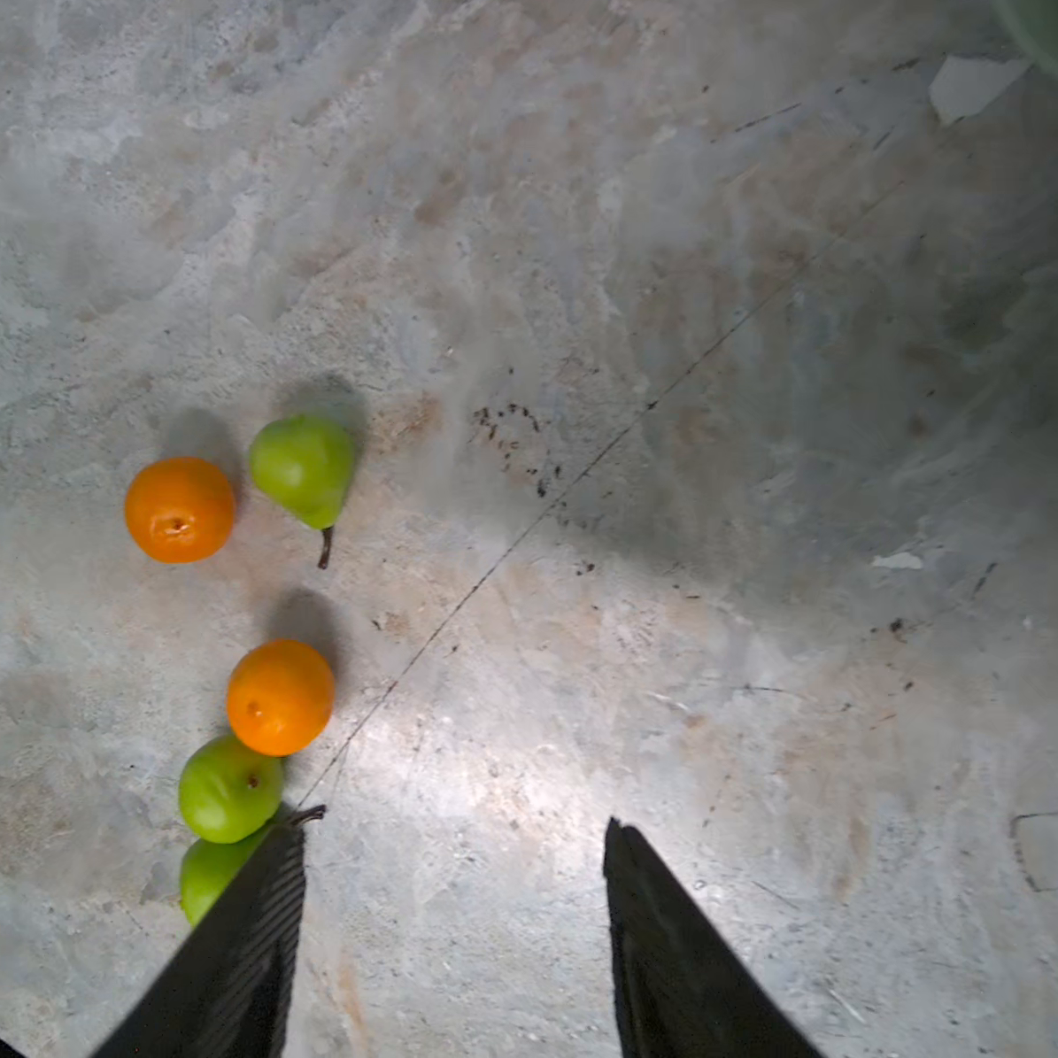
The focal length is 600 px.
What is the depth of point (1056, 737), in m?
0.150
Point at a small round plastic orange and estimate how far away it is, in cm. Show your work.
Location: (179, 506)
Endpoints: (124, 510), (234, 510)
Apparent size = 234 − 124 = 110 px
True size ≈ 3.2 cm
Distance = focal length × true size / apparent size = 600 × 3.2 / 110 = 17.5 cm
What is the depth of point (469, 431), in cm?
18.4
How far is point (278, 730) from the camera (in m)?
0.174
